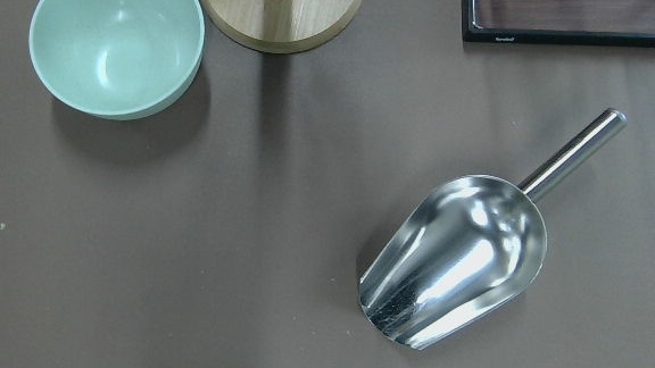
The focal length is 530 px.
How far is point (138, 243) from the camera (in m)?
0.432
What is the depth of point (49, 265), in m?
0.429
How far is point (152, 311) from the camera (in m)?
0.422
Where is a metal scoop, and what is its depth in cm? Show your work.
Location: (466, 252)
Edges: (473, 176), (531, 280)
Size in pixels = √((531 − 473)² + (280 − 176)²) = 119 px
True size ≈ 8.8 cm
Depth = focal length × true size ÷ size in pixels = 530 × 8.8 ÷ 119 = 39.2 cm
